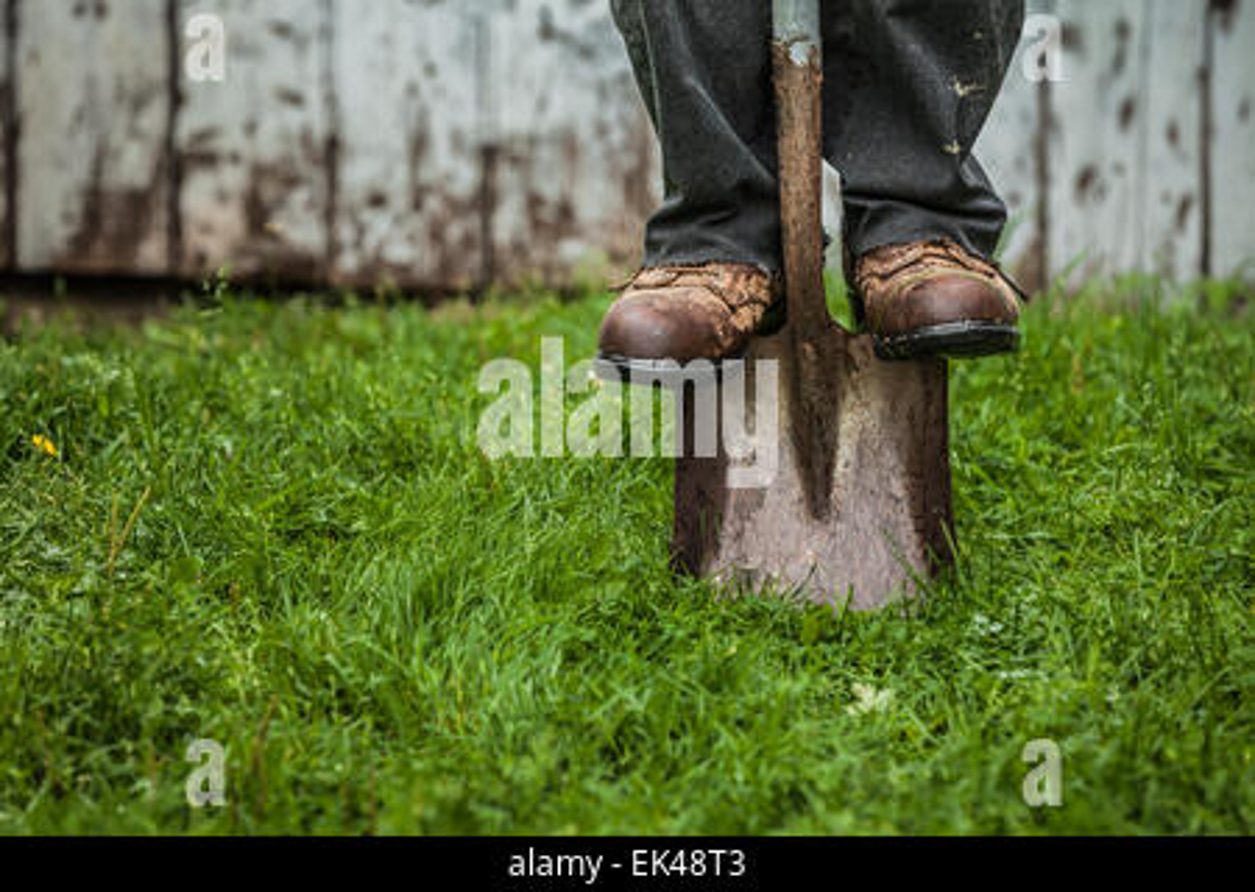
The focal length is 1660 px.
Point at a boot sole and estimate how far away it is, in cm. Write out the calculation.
Location: (681, 369)
Opposite edges: (603, 380), (782, 327)
Span in pixels = sqrt((782 - 603)^2 + (380 - 327)^2) = 187 px
Physical span: about 15.6 cm
Distance from the camera = focal length * physical span / span in pixels = 1660 * 15.6 / 187 = 138.5 cm
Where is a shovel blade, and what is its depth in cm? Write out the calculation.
Location: (849, 472)
Opposite edges: (676, 564), (946, 405)
Span in pixels = sqrt((946 - 676)^2 + (564 - 405)^2) = 313 px
Physical span: about 27.6 cm
Distance from the camera = focal length * physical span / span in pixels = 1660 * 27.6 / 313 = 146.4 cm
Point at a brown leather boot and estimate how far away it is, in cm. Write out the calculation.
Location: (687, 316)
Opposite edges: (601, 344), (776, 288)
Span in pixels = sqrt((776 - 601)^2 + (344 - 288)^2) = 184 px
Physical span: about 15.5 cm
Distance from the camera = focal length * physical span / span in pixels = 1660 * 15.5 / 184 = 139.8 cm
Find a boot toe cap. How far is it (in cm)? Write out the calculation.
Location: (656, 333)
Opposite edges: (603, 327), (718, 338)
Span in pixels = sqrt((718 - 603)^2 + (338 - 327)^2) = 116 px
Physical span: about 9.5 cm
Distance from the camera = focal length * physical span / span in pixels = 1660 * 9.5 / 116 = 135.9 cm
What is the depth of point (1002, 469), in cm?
164.5
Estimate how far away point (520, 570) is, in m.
1.41
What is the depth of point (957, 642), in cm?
137.0
